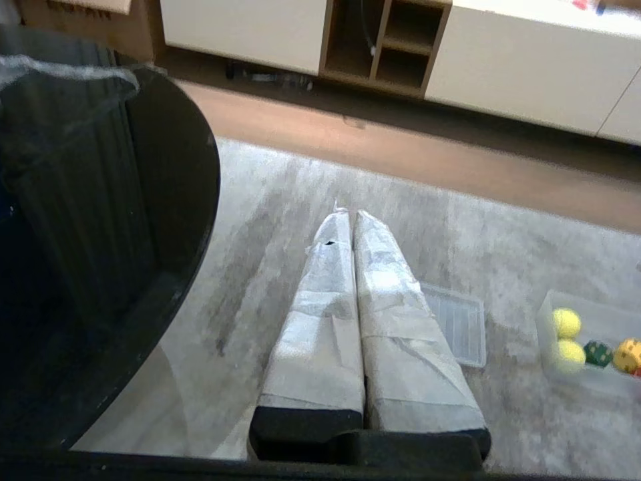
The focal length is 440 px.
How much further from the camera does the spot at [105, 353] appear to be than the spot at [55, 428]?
46mm.

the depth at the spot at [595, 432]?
790mm.

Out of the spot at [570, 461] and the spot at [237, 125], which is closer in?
The spot at [570, 461].

